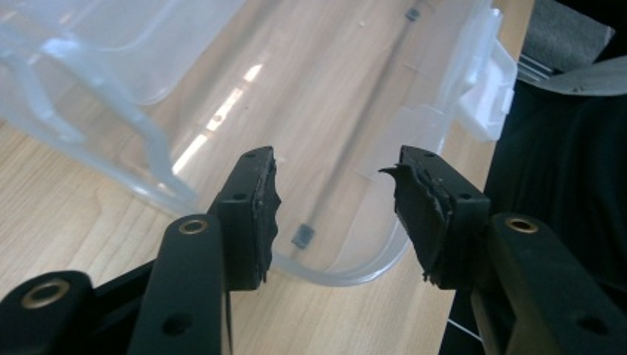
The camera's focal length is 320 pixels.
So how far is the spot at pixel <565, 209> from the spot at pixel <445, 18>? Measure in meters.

0.214 m or so.

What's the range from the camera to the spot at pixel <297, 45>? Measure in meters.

It's about 0.287 m away.

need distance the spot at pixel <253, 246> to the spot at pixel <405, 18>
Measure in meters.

Approximately 0.317 m.

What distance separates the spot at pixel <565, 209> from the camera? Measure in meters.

It's roughly 0.253 m from the lens.

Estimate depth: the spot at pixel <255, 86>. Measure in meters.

Looks like 0.265 m.

